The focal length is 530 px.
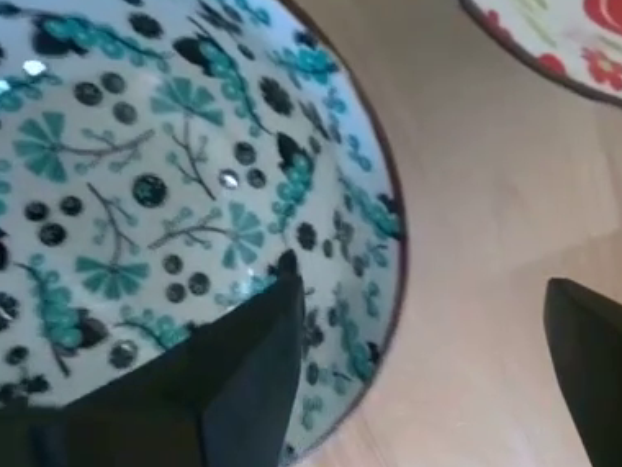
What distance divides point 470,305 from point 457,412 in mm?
36

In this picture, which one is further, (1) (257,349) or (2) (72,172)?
(2) (72,172)

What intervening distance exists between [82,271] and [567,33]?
0.443 ft

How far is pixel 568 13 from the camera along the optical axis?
0.352 feet

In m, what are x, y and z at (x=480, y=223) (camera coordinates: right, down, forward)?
(0.046, -0.003, 0.140)

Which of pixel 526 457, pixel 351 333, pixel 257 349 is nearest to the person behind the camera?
pixel 257 349

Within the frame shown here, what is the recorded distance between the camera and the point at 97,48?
0.129m

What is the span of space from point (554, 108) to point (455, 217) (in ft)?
0.123

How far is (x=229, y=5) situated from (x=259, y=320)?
52 millimetres

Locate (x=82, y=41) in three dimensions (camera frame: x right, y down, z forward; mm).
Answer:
(-52, -44, 127)

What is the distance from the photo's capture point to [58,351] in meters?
0.150

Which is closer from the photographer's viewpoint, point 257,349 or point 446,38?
point 257,349

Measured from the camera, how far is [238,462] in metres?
0.070

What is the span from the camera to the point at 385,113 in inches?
5.28

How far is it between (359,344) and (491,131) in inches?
2.54

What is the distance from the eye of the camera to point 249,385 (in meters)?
0.072

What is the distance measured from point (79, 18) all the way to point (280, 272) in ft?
0.250

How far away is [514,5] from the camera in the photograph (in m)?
0.096

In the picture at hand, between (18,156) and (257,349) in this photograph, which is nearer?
(257,349)

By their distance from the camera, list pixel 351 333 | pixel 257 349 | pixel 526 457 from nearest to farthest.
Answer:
pixel 257 349 → pixel 351 333 → pixel 526 457

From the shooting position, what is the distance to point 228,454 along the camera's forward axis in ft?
0.219

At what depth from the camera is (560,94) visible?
0.128 meters

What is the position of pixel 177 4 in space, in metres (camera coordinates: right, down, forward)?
(-0.026, -0.045, 0.107)
